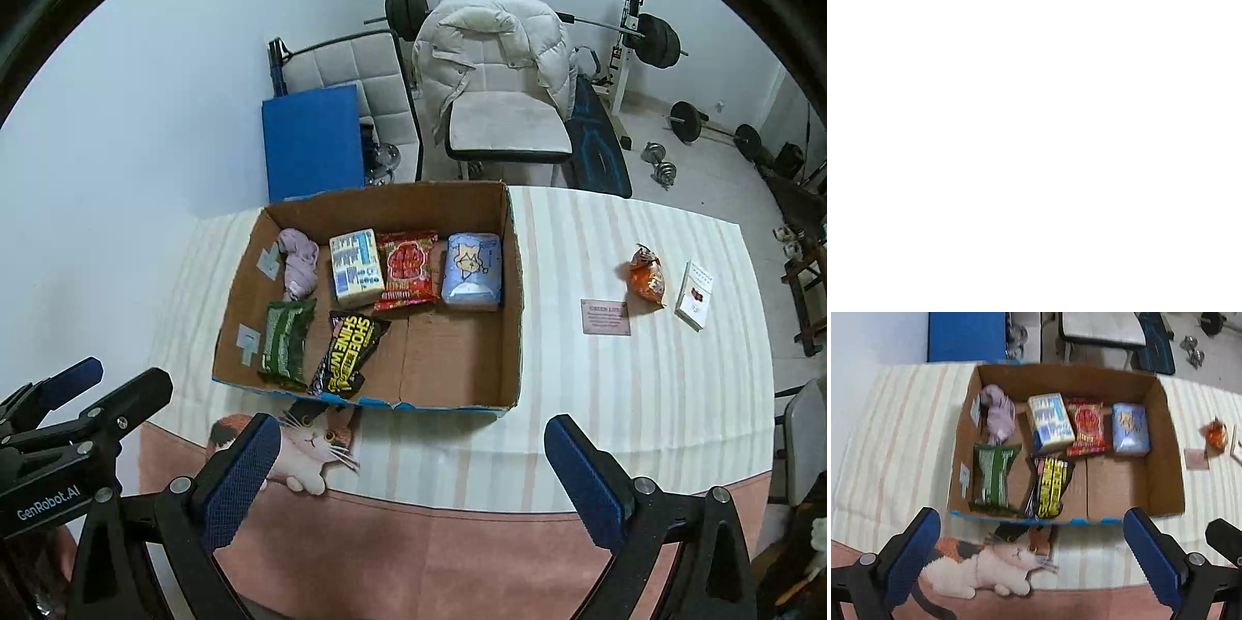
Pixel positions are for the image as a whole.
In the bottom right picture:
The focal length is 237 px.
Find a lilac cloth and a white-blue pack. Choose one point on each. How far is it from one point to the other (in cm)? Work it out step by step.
Lilac cloth: pixel (998, 415), depth ≈ 40.2 cm
White-blue pack: pixel (1051, 421), depth ≈ 39.8 cm
Offset across the image ≈ 9.1 cm
Depth offset = 40.2 - 39.8 = 0.4 cm
Total distance = √(offset across the image² + depth offset²) = √(9.1² + 0.4²) = 9.1 cm
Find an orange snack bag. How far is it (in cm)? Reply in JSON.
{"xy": [1214, 434], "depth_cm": 41.7}
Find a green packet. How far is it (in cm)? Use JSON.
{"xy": [993, 474], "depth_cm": 35.3}
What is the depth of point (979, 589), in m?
0.335
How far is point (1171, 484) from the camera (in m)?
0.319
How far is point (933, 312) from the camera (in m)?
0.726
